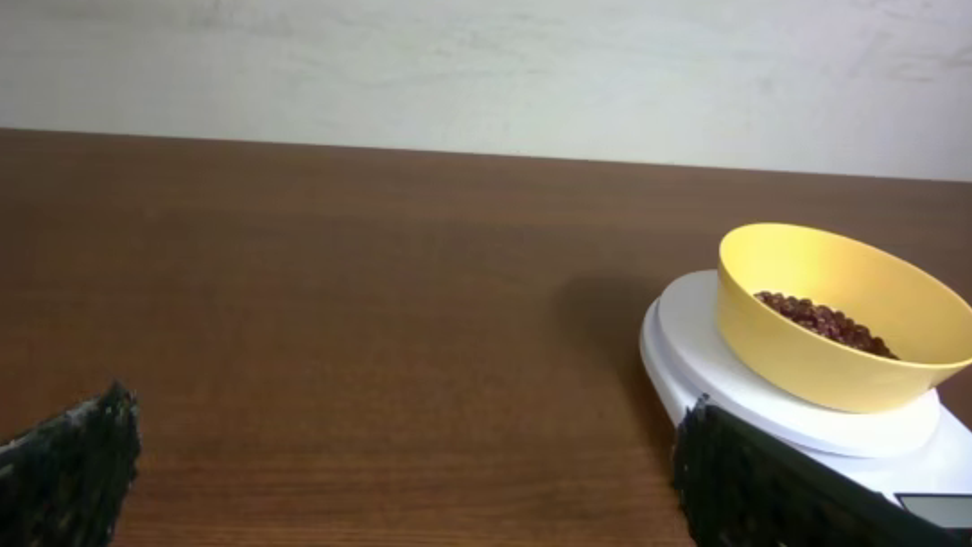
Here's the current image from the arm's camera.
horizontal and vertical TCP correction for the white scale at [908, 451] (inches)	right: 9.4 / down: 5.9
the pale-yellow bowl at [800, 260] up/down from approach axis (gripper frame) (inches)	down: 4.0
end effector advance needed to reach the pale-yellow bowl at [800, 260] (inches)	9.3
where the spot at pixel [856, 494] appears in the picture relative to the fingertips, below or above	below
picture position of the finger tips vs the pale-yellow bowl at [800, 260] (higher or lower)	lower
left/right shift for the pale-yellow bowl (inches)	right: 9.2
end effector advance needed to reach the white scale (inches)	5.2
